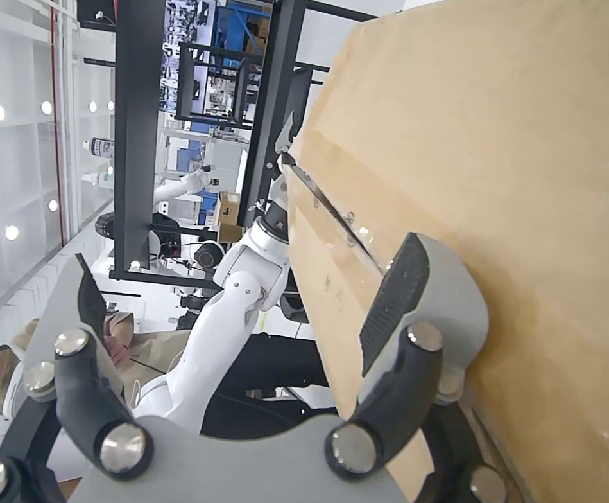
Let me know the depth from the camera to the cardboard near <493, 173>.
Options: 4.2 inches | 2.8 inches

4.2 inches

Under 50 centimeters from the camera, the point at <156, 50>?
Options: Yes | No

No

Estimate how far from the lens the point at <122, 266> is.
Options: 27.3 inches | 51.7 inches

27.3 inches

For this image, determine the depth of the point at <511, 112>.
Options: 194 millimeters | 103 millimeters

103 millimeters

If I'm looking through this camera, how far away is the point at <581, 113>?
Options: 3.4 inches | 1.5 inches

3.4 inches

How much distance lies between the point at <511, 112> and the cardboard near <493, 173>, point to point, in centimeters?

2.1 centimeters.

